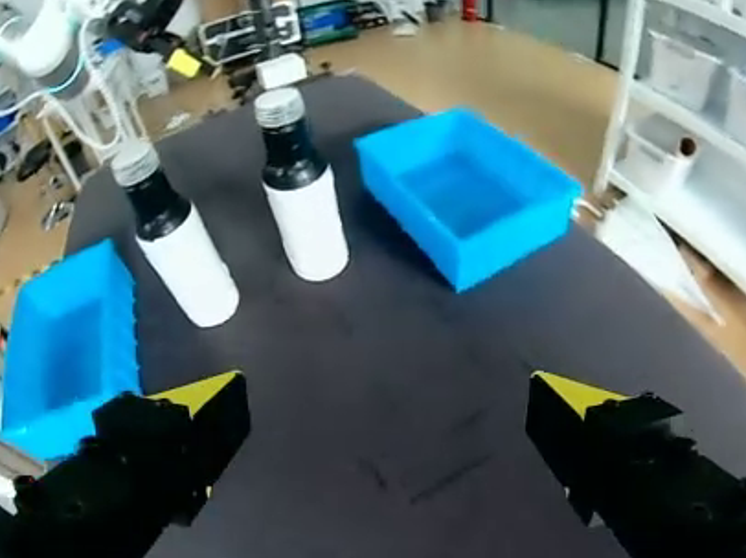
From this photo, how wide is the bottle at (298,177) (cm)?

Around 6.4 centimeters

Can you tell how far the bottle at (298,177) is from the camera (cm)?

Around 32.3 centimeters

